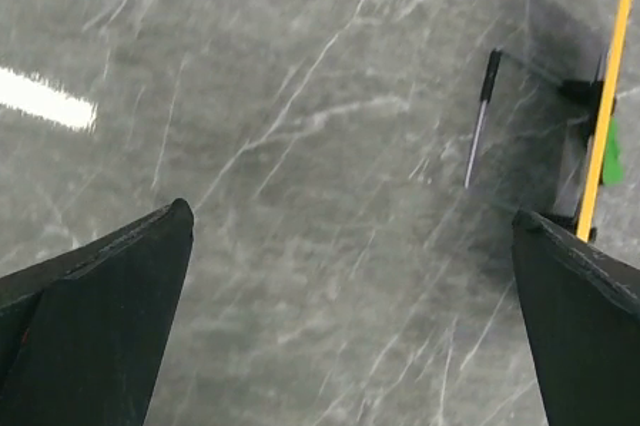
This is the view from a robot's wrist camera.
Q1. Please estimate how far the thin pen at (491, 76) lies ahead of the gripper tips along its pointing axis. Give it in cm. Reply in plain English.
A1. Along the tool axis, the thin pen at (491, 76) sits beyond the tool tip by 33.0 cm.

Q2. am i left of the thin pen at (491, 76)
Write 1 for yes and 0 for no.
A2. 1

